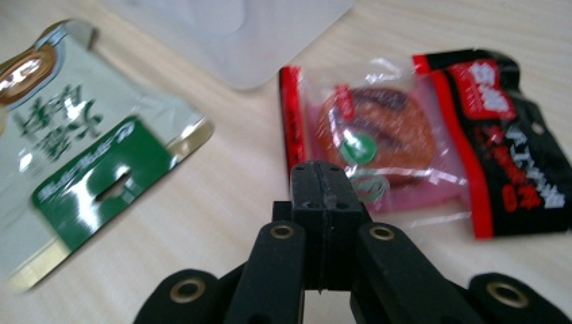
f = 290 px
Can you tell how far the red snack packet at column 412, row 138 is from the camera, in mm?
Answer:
150 mm
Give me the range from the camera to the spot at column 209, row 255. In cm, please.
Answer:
14.7 cm
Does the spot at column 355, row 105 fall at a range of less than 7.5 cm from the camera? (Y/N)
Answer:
N
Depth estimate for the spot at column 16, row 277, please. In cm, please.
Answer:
14.9 cm
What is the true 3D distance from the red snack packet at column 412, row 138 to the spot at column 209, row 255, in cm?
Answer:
11.9 cm
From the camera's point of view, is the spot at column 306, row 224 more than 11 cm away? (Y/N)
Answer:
N
